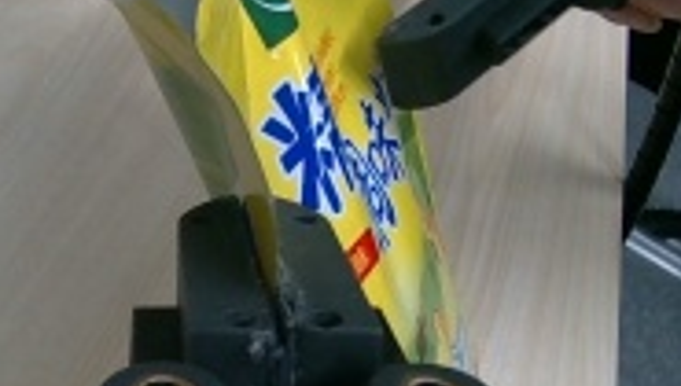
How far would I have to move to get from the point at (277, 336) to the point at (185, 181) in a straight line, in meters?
0.186 meters
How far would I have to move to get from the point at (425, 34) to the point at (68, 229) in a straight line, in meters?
0.122 meters
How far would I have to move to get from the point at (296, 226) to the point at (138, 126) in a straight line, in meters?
0.178 meters
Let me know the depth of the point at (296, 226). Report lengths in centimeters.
9.9 centimeters
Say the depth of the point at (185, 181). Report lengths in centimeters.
25.9 centimeters
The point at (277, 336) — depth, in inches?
3.1 inches
